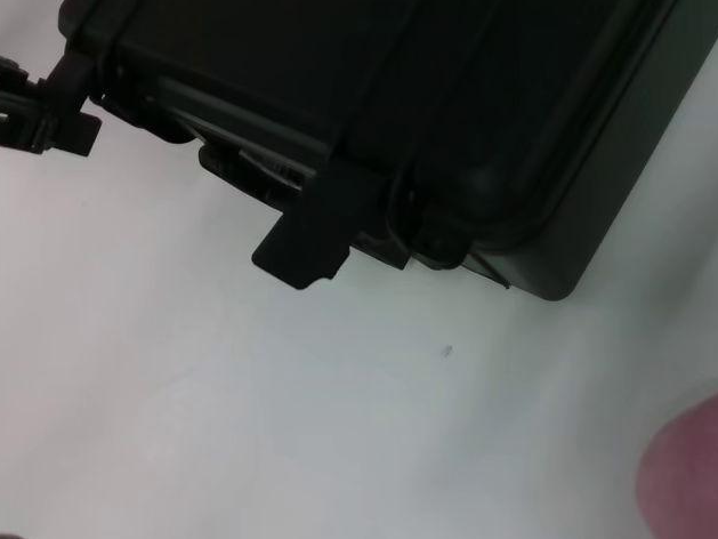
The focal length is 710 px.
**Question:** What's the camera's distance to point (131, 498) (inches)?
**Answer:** 14.6 in

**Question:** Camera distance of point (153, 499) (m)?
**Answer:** 0.364 m

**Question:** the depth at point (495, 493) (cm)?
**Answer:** 30.1 cm

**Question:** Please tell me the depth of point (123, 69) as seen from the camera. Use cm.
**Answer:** 28.5 cm

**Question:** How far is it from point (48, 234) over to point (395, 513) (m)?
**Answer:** 0.298 m

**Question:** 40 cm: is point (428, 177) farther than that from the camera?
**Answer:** Nope

